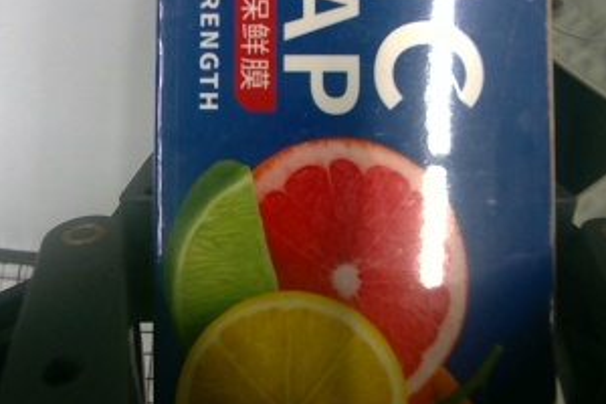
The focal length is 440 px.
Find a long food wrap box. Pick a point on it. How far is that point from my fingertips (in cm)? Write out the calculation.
Where the fingertips would meet: pixel (316, 148), depth ≈ 10.8 cm
Long food wrap box: pixel (354, 164), depth ≈ 5.4 cm
Forward = object depth - fingertip depth = 5.4 - 10.8 = -5.4 cm
Right of the fingertips ≈ 0.2 cm
Down from the fingertips ≈ 0.4 cm
Distance = √(forward² + right² + down²) = √((-5.4)² + 0.2² + 0.4²) = 5.4 cm
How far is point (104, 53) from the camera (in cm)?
25.7
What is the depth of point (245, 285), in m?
0.06
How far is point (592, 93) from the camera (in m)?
0.29
